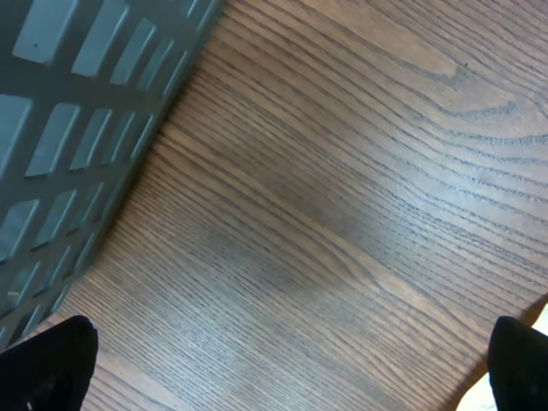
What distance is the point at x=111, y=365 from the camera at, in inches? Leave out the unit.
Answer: 10.5
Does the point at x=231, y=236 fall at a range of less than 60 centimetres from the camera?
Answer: Yes
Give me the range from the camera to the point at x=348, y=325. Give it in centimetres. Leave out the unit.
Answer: 23.9
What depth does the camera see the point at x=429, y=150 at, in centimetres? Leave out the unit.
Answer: 21.8
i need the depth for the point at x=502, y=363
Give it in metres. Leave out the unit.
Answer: 0.086
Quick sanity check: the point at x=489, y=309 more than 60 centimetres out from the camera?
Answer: No
